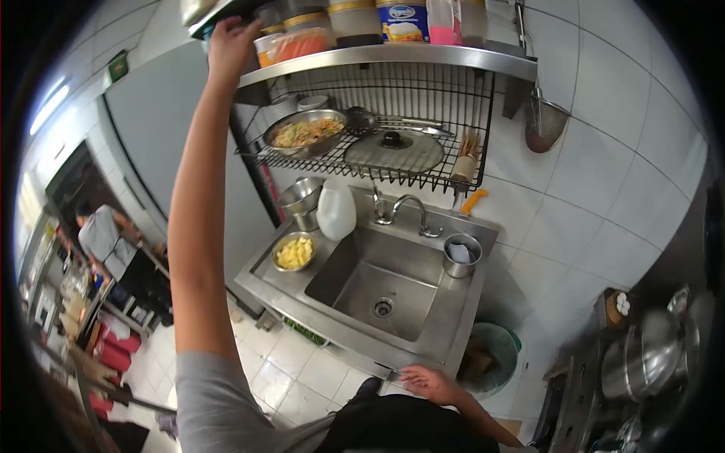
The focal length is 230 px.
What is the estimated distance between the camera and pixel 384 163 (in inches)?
22.80

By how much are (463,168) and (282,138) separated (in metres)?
0.495

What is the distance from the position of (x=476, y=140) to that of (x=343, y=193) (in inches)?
22.09

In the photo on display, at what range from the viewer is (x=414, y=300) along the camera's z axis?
1.079 m

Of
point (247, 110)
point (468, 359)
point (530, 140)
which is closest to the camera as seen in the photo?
point (530, 140)

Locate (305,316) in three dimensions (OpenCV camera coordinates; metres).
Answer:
(-0.220, 0.280, 0.775)

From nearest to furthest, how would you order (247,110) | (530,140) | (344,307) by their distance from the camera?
(530,140) < (247,110) < (344,307)

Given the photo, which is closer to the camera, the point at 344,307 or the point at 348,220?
the point at 348,220

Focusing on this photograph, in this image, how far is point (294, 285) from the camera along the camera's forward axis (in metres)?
0.897

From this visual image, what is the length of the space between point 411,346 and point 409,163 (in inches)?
22.14

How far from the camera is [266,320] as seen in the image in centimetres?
141.6

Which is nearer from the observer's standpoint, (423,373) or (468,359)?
(423,373)

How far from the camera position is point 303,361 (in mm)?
1314

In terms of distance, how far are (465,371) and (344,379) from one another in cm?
73.0

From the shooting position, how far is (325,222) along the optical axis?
948 millimetres

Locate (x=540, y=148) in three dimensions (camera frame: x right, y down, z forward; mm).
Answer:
(426, -221, 419)

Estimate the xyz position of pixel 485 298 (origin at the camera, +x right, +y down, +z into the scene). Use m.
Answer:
(0.590, 0.296, 1.021)

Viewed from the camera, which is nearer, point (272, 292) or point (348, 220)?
point (272, 292)

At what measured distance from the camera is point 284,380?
1.253 metres

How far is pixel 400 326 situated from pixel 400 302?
12.2 centimetres

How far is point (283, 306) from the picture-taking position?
2.653ft

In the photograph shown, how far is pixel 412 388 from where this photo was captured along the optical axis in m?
0.420

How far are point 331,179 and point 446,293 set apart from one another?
634 mm
